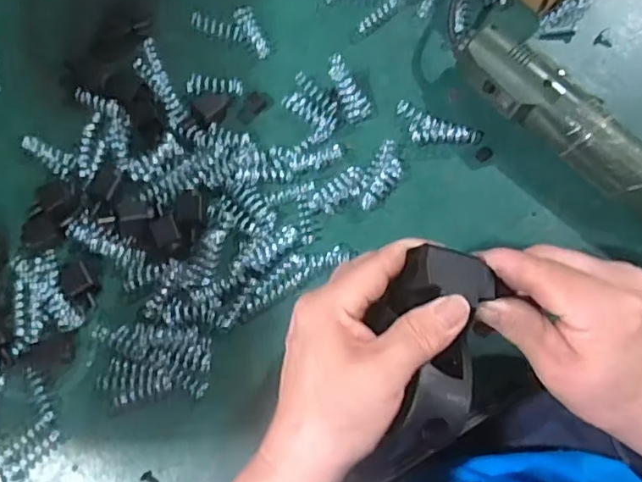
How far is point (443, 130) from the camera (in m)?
0.416
